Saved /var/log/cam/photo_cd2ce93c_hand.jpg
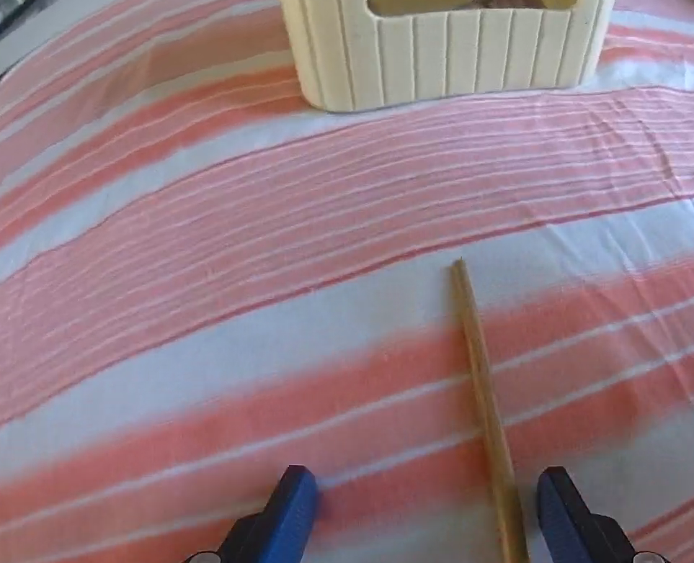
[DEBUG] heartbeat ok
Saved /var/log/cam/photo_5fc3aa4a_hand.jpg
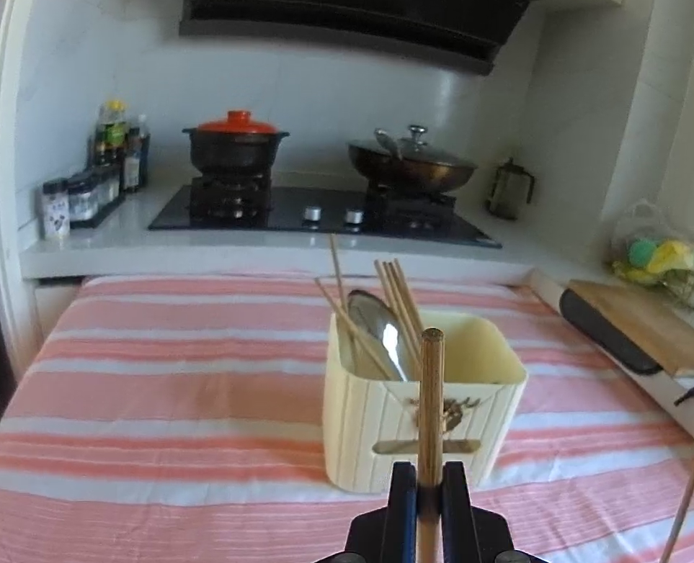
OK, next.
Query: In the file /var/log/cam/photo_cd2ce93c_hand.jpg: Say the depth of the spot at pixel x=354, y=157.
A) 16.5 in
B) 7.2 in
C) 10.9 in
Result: B
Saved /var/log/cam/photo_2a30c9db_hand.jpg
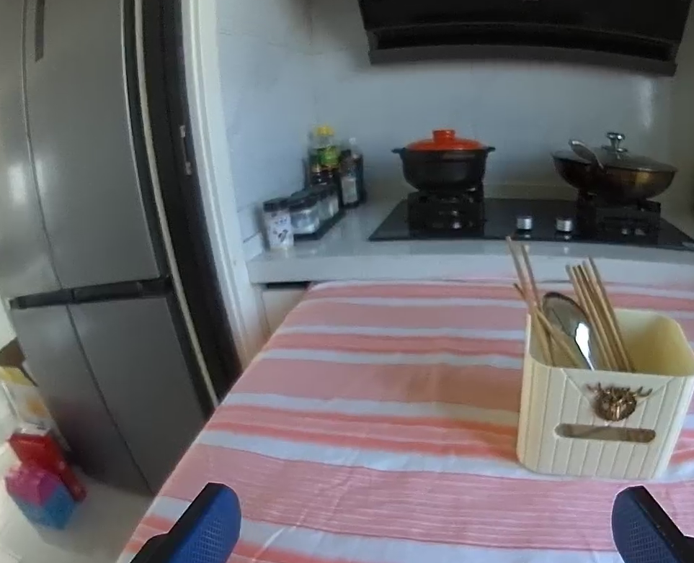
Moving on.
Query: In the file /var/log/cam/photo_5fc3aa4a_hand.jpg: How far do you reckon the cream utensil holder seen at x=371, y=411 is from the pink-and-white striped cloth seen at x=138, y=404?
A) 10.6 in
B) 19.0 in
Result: A
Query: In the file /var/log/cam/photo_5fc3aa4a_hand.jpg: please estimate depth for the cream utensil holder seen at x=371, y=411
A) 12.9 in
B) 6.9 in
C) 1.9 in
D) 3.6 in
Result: A
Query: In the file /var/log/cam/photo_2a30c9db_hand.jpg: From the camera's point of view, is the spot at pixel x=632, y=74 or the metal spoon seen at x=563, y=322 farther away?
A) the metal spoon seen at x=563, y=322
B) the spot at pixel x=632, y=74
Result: B
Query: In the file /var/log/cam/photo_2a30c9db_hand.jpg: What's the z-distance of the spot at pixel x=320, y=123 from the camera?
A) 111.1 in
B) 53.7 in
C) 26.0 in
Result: B
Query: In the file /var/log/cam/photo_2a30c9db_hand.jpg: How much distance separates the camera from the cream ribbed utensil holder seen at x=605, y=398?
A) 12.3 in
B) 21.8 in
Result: A
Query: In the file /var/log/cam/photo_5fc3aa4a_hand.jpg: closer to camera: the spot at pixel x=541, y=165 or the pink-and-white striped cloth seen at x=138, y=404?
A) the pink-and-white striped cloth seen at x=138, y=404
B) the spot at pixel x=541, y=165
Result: A
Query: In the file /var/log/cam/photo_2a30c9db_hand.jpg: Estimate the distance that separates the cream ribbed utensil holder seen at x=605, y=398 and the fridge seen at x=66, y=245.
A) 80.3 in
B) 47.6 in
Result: B
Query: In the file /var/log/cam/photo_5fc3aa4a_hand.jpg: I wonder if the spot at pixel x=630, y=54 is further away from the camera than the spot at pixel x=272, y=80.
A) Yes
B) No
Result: B
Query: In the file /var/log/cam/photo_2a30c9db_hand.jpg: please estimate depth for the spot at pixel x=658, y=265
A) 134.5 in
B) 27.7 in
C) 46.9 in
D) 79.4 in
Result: B
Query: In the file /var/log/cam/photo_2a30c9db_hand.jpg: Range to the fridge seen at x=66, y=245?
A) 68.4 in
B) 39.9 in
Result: B
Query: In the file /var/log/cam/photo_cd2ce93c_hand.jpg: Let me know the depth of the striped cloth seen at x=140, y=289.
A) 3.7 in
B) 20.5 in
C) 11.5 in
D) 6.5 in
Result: D
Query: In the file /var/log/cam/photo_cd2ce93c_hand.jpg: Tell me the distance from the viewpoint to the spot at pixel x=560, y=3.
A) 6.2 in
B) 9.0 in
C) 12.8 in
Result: A
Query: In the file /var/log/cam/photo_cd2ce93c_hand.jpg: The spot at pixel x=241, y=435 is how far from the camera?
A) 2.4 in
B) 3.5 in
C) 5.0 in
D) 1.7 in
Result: C
